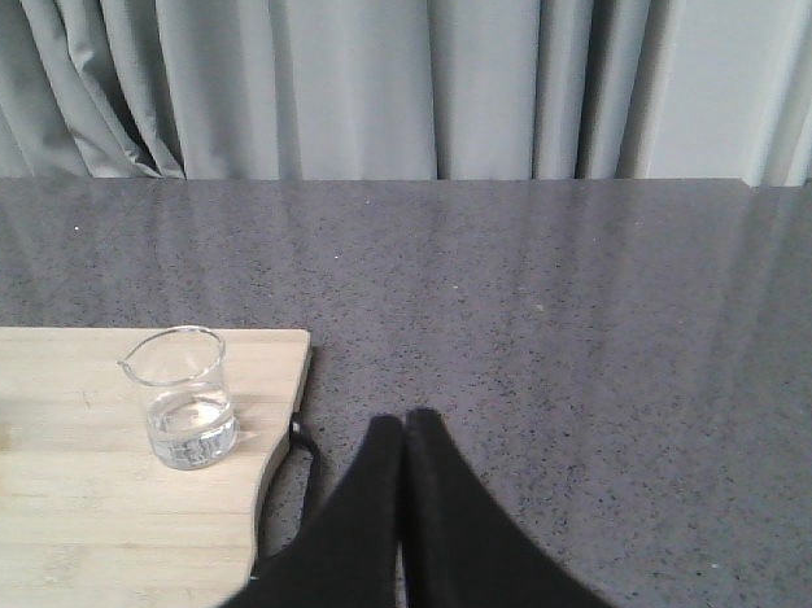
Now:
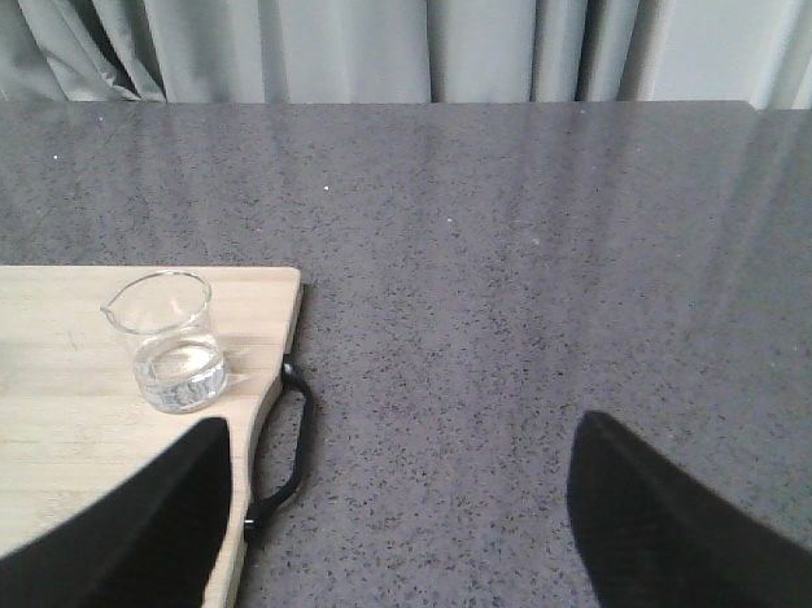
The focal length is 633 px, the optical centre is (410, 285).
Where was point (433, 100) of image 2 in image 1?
[439, 177]
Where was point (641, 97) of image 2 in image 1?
[638, 175]
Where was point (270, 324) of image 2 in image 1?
[280, 383]
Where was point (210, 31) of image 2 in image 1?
[230, 114]
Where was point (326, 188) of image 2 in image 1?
[336, 257]
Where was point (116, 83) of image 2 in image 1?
[138, 161]
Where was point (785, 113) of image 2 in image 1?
[778, 190]
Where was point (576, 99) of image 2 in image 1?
[576, 176]
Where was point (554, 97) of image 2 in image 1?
[554, 175]
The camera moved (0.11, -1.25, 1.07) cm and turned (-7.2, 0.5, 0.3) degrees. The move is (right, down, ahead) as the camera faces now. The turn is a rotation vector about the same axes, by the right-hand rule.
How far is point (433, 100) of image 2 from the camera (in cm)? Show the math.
Match in image 1: (439, 177)
Lens distortion: small
Without the rotation = (439, 177) rotated by (7.2, -0.5, -0.3) degrees = (433, 93)
Disparity in y = 93 - 100 = -7 px, too small to triangulate
Estimated depth ≈ 71.8 cm
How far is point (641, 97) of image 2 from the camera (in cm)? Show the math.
Match in image 1: (638, 175)
Lens distortion: small
Without the rotation = (638, 175) rotated by (7.2, -0.5, -0.3) degrees = (638, 90)
Disparity in y = 90 - 97 = -7 px, too small to triangulate
Estimated depth ≈ 71.5 cm
